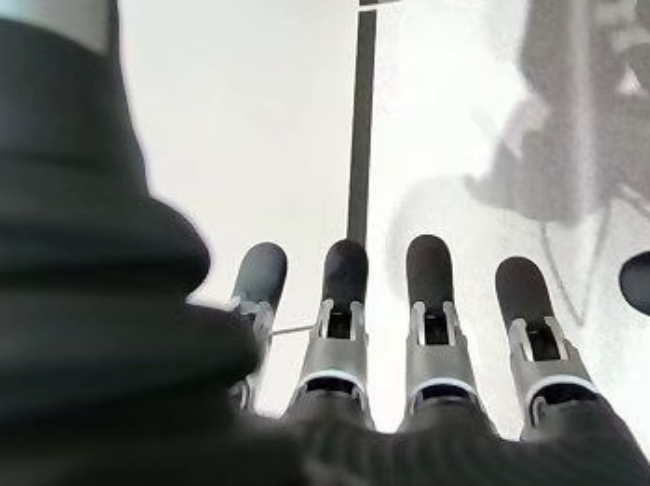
- camera range to the point at <67, 136>: 6.2 cm
- the point at <392, 220> or the point at <95, 421> in front: The point at <95, 421>
- the point at <51, 47> camera range: 6.3 cm
